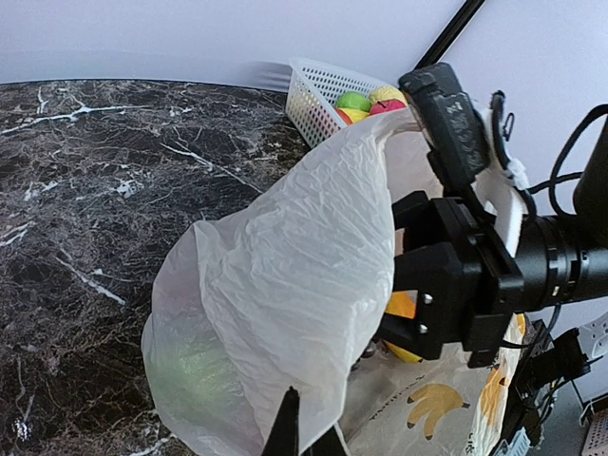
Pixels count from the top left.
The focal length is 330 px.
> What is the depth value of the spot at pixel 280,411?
0.076 m
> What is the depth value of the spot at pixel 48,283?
0.236 m
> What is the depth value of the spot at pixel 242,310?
0.111 m
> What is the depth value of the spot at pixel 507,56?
0.615 m
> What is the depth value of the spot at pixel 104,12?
0.360 m
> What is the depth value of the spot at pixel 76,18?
0.339 m
